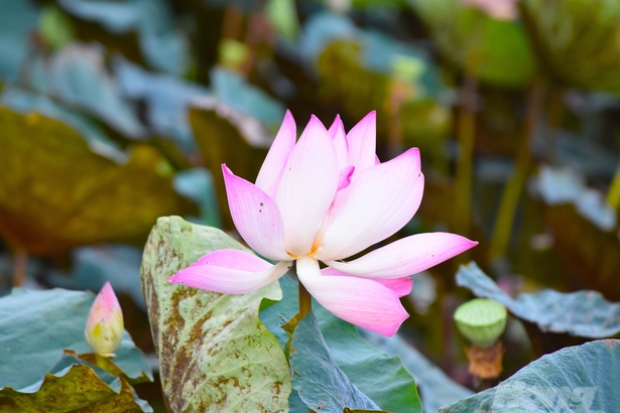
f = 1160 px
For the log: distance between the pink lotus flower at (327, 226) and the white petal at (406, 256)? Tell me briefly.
Roughly 58 mm in a straight line.
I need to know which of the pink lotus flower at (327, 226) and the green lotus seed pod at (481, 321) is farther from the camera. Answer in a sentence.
I'd go with the green lotus seed pod.
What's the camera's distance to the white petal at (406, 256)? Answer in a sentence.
It's roughly 755 mm from the lens.
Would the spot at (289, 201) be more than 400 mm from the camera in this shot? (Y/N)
Y.
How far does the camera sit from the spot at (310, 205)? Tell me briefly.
Depth: 759 mm.
